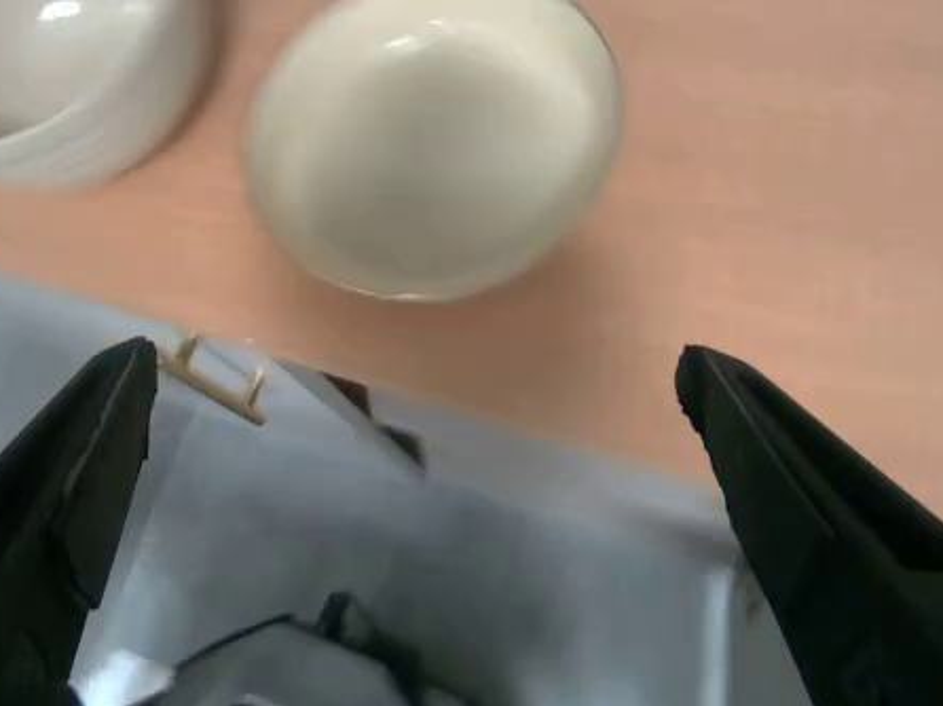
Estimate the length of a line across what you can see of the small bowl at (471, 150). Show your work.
Actual span ~ 13.7 cm
Edge pixels: (246, 150), (616, 150)
Span in the image = 616 - 246 = 370 px
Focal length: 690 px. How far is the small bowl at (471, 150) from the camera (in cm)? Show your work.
Depth = focal length * actual span / span in the image = 690 * 13.7 / 370 = 25.5 cm
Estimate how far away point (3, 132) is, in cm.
30.6
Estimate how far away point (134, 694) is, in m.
1.093
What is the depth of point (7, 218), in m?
0.321
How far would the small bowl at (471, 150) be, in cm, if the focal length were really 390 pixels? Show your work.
Depth = focal length * actual span / span in the image = 390 * 13.7 / 370 = 14.4 cm
